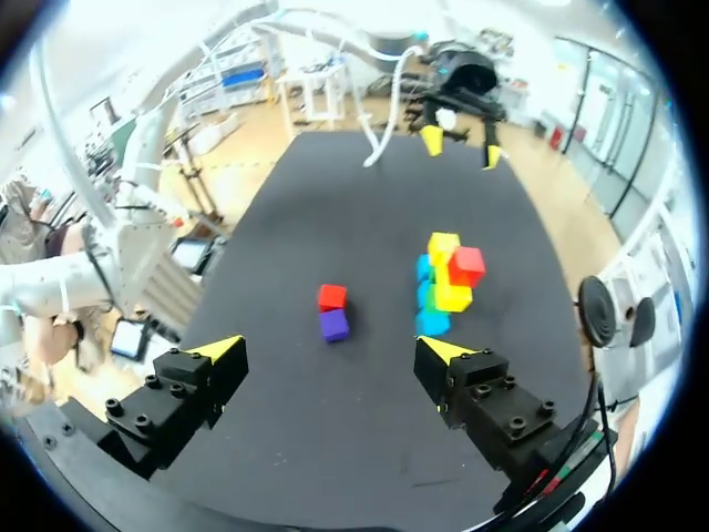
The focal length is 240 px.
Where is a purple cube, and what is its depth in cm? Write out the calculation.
Position in the image: (334, 321)
Edge pixels: (331, 310), (337, 341)
Apparent span = √((337 − 331)² + (341 − 310)²) = 32 px
True span ≈ 3.9 cm
Distance from the camera = focal length × true span / apparent span = 240 × 3.9 / 32 = 29.2 cm
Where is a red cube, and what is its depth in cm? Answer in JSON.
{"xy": [466, 266], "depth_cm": 20.4}
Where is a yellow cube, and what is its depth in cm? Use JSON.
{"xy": [444, 243], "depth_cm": 26.1}
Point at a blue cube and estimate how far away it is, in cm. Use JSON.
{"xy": [432, 321], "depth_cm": 26.4}
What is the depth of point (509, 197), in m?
0.446
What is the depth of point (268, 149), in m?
2.188
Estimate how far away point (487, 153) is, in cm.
27.0
